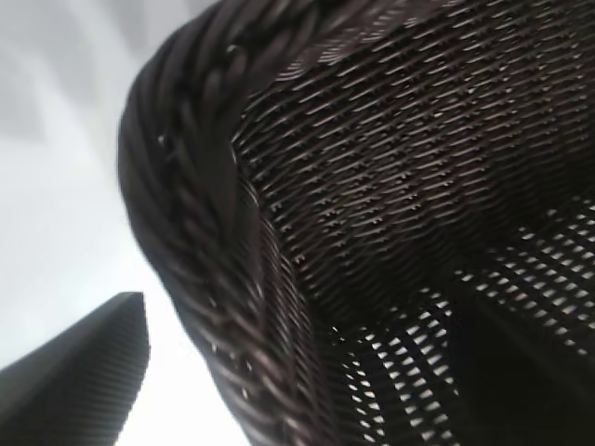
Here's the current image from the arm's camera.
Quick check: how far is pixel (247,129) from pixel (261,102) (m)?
They're about 0.013 m apart.
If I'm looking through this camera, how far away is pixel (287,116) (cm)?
21.5 cm.
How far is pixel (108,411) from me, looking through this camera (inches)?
The camera is 3.8 in from pixel (108,411).
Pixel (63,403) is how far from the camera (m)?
The depth is 0.077 m.
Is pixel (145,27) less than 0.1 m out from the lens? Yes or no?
no
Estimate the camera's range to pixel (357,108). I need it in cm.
Approximately 22.5 cm.
